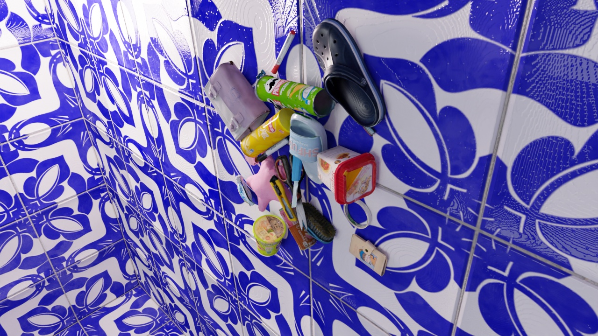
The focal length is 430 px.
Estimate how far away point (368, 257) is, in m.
1.152
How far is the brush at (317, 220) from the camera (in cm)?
126.6
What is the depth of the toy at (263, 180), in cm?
131.7
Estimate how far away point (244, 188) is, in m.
1.413
